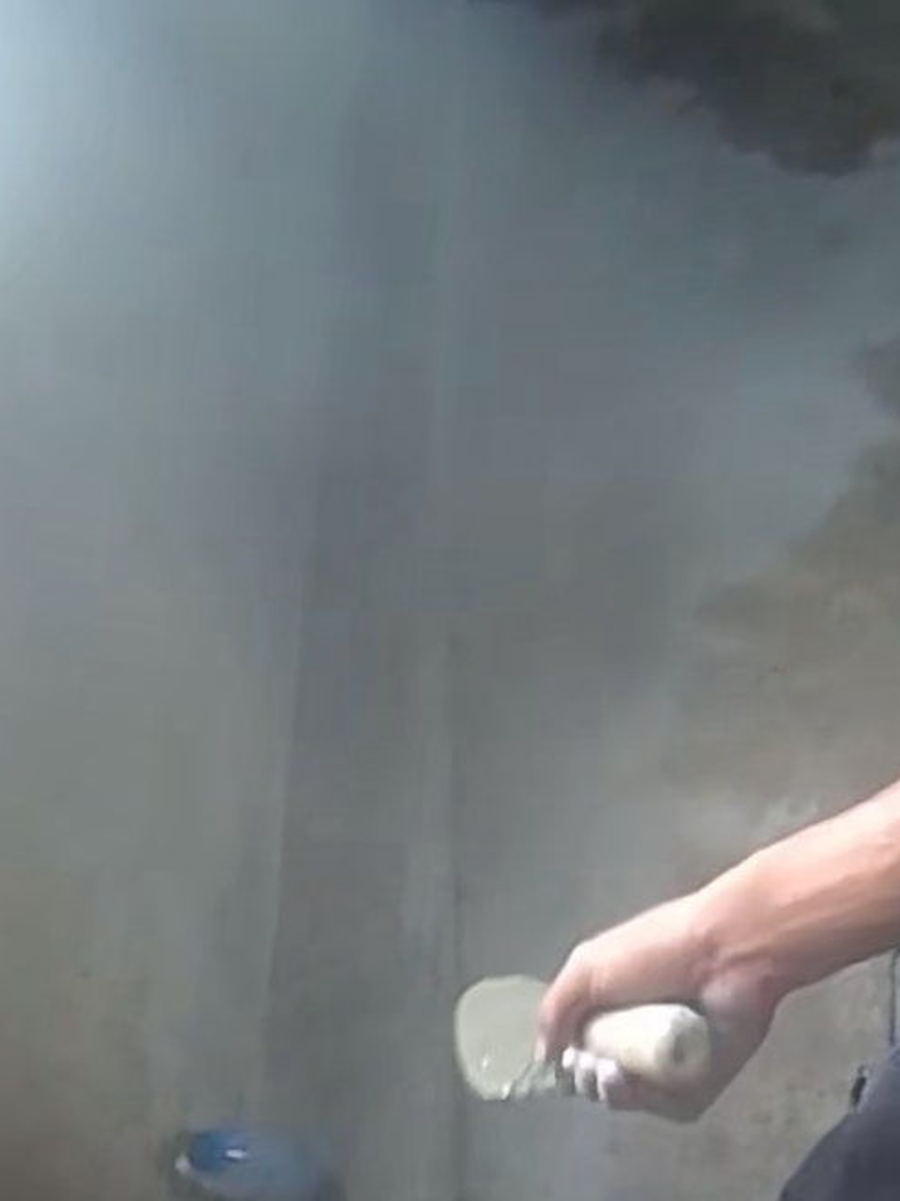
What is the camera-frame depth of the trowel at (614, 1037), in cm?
61.8
